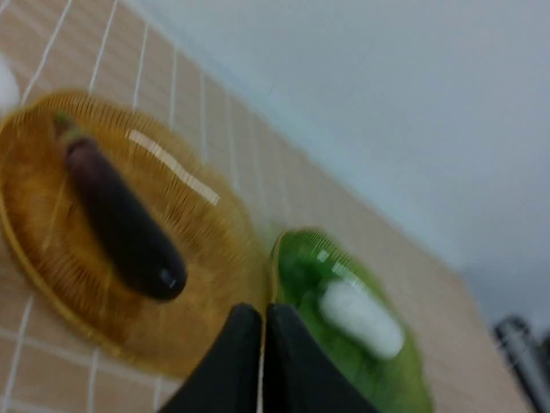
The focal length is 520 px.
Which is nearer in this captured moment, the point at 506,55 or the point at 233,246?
the point at 233,246

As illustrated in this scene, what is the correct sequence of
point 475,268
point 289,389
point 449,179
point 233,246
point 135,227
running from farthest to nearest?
point 475,268 → point 449,179 → point 233,246 → point 135,227 → point 289,389

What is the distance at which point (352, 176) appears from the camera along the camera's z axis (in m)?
0.64

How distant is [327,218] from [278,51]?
18.2cm

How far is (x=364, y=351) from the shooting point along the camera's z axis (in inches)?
16.48

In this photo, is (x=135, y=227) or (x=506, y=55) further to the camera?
(x=506, y=55)

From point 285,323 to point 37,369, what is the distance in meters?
0.18

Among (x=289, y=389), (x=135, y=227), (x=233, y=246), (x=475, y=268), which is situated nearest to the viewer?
(x=289, y=389)

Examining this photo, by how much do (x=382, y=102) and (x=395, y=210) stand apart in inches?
6.09

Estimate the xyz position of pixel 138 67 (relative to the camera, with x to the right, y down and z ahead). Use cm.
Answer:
(-10.8, -11.0, 40.6)

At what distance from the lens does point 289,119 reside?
1.877 feet

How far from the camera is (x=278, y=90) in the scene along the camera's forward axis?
0.58m

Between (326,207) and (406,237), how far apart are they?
0.16m

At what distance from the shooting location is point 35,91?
315 millimetres

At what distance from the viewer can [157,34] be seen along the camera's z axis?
0.45m

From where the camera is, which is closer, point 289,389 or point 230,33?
point 289,389

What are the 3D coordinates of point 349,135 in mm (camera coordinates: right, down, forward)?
(91, -87, 639)

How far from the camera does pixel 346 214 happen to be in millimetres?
555

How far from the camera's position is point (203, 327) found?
12.12 inches

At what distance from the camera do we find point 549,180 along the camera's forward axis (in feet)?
2.34

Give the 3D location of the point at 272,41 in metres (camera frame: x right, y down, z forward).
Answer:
(-0.003, -0.170, 0.536)

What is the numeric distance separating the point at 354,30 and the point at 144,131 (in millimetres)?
279

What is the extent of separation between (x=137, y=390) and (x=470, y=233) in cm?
65.9
